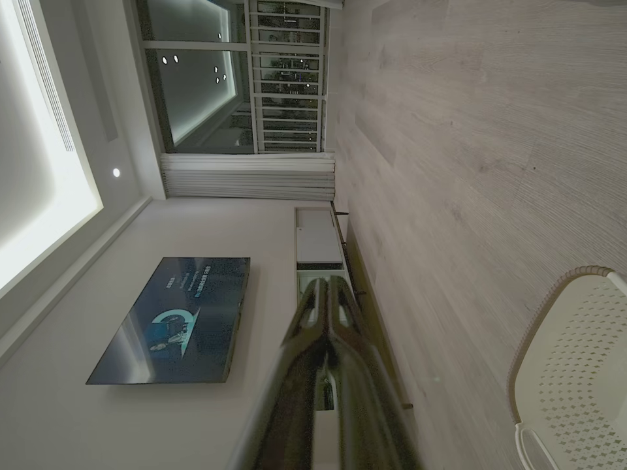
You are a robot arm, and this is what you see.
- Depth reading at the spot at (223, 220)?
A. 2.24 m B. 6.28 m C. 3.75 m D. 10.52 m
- C.
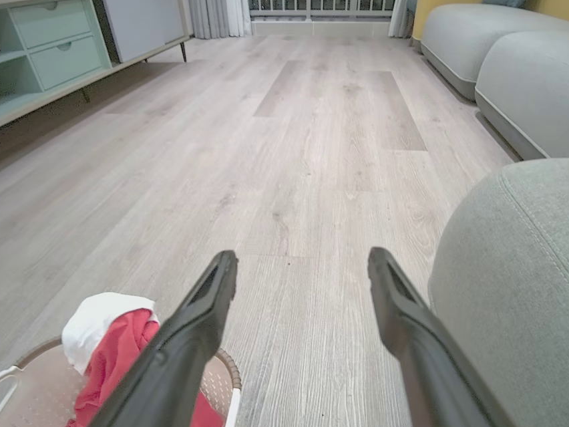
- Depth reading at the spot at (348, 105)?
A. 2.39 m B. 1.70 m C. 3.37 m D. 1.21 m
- B.
